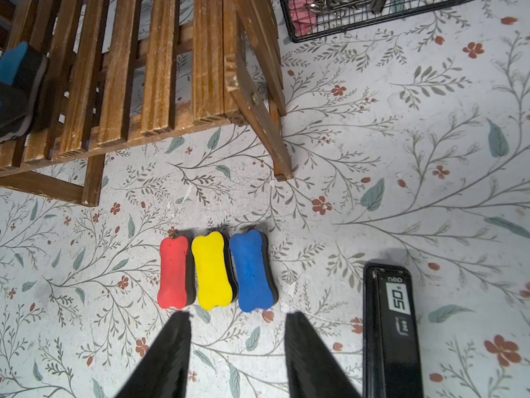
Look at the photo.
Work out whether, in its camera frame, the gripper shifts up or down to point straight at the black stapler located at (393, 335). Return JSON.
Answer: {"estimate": "down"}
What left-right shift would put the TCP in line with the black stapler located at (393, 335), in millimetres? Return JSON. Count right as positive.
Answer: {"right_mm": 110}
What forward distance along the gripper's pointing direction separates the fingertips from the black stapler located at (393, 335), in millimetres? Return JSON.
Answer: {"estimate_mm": 57}
